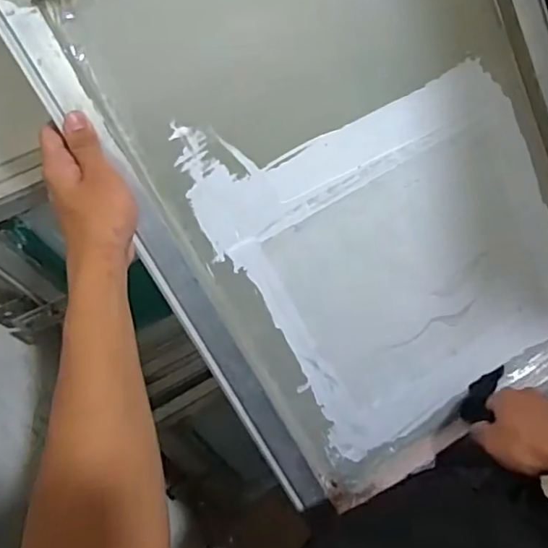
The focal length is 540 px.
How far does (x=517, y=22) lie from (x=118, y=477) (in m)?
0.519

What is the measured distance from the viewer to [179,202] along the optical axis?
514mm

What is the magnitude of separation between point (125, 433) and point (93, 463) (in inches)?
0.99

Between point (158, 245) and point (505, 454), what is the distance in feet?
1.239

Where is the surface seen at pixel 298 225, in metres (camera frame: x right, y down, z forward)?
(0.028, -0.054, 0.543)

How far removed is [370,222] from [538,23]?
26.9 cm

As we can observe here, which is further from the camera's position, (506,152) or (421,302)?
(421,302)

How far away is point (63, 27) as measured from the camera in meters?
0.436

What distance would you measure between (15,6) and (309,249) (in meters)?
0.332

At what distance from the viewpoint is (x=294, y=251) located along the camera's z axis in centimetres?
55.1

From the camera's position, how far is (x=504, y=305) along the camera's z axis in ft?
2.052

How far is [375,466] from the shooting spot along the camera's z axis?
669 mm

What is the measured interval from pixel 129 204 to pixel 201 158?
8.7 centimetres

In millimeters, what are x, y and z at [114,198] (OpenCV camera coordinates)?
(-124, -65, 442)

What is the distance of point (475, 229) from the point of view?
58.0 cm

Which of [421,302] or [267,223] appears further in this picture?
[421,302]

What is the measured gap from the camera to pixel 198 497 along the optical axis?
1.412 m

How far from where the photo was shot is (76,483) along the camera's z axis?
383 mm

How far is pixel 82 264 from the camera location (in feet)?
1.414

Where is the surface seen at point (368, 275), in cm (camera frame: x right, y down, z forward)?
(10.5, -0.3, 58.6)
